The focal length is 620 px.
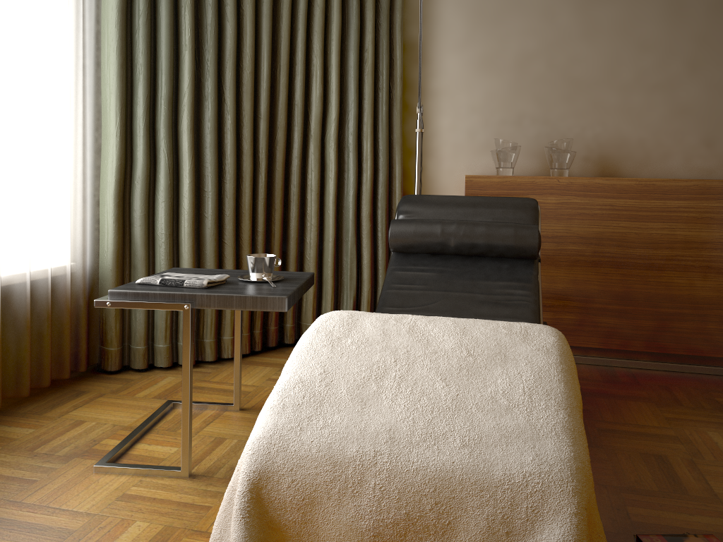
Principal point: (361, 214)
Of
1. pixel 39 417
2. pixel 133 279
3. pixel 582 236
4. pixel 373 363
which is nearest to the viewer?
pixel 373 363

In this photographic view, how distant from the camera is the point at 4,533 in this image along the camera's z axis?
1.46 meters

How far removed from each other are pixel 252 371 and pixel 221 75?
4.41 ft

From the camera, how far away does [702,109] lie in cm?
323

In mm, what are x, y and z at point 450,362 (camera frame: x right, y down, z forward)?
(185, 308, 1300)

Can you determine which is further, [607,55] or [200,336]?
[607,55]

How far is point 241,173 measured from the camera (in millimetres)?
2922

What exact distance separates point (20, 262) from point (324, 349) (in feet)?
4.71

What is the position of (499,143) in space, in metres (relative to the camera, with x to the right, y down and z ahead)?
(0.70, -0.36, 3.15)

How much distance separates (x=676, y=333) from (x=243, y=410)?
1.99 metres

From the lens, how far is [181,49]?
8.94 feet

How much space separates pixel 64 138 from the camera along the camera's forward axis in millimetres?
2426

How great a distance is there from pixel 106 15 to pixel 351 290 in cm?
171

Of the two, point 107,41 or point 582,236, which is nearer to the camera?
point 107,41

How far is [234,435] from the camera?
205cm

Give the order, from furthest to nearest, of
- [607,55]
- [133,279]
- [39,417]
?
[607,55] → [133,279] → [39,417]

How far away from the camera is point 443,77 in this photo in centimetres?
352

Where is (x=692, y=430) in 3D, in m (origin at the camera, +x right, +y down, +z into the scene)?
(1.16, 0.76, 2.19)

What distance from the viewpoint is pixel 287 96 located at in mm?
3039

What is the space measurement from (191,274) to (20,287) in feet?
2.45

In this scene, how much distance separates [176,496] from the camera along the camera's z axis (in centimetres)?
164

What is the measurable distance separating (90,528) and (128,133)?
1.68m

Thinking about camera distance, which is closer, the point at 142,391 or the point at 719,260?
the point at 142,391
